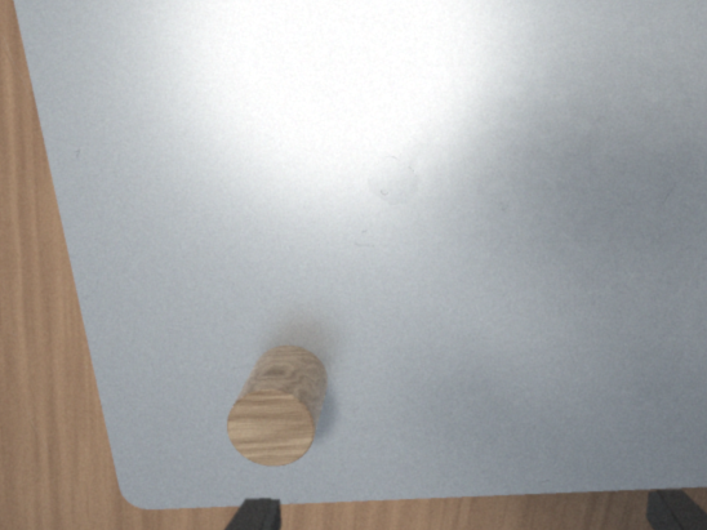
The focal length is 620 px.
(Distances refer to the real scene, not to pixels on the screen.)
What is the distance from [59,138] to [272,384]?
0.546 feet

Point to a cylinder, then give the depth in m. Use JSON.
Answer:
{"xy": [279, 406], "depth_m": 0.308}

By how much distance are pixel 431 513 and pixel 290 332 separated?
147 mm

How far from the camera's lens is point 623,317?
1.105 feet

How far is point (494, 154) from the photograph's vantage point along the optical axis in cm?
31.8

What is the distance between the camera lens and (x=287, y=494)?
0.387 metres

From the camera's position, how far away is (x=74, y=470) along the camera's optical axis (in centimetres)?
39.4

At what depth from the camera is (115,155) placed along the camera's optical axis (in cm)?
33.5

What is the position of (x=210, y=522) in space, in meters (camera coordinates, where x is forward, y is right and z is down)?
(0.398, -0.088, 0.162)

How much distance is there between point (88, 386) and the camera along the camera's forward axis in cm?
37.6

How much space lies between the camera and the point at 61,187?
13.49 inches

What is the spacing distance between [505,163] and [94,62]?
21.0 centimetres

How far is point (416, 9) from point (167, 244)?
0.582 ft

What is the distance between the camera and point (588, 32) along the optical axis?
0.298 metres

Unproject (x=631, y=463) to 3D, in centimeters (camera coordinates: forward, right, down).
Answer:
(36.2, 16.9, 12.1)
